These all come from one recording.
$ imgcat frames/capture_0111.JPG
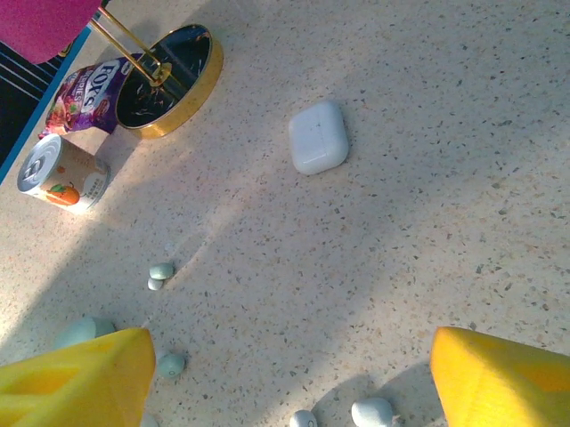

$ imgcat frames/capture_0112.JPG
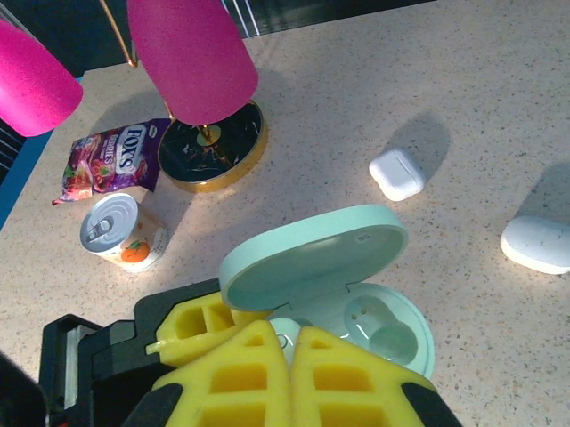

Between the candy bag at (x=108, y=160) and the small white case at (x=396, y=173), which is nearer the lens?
small white case
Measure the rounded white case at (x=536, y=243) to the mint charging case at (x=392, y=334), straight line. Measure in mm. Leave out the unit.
247
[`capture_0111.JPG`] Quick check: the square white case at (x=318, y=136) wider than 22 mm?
yes
